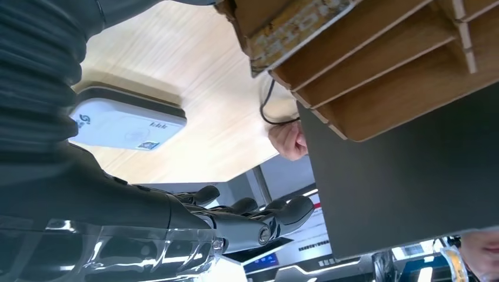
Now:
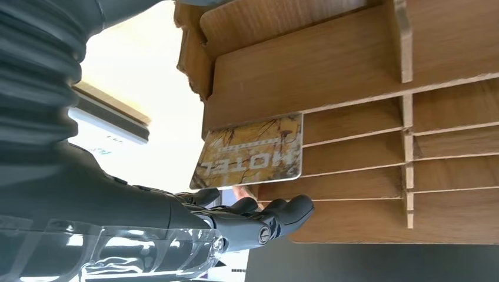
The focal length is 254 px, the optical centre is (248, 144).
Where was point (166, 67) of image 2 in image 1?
[179, 27]
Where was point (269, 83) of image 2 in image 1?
out of view
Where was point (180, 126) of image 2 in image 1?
[209, 94]
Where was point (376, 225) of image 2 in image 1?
[435, 88]
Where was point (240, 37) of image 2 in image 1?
out of view
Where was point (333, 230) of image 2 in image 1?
[393, 112]
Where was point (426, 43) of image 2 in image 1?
out of view
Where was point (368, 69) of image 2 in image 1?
out of view
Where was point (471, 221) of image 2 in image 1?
out of view
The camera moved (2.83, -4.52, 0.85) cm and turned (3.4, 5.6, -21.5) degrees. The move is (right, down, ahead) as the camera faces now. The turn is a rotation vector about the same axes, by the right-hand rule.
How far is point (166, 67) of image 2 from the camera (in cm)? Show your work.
Same point in image 1: (179, 27)
Lens distortion: small
Corrected for the turn = (179, 27) rotated by (-3.4, -5.6, 21.5) degrees = (200, 21)
Shift in y = 21 - 67 = -46 px
Pixels from centre = 21 - 144 = -123 px
Depth = (focal length · move down - pixels from centre · move ahead) / shift = (254 · (-4.52) - (-123) · 0.85) / (-46) = (-1148.08 - (-104.55)) / (-46) = -1043.53 / (-46) = 22.7 cm
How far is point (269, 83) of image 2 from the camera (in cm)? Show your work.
Same point in image 1: out of view, so can't triangulate
Depth ≈ 13.7 cm
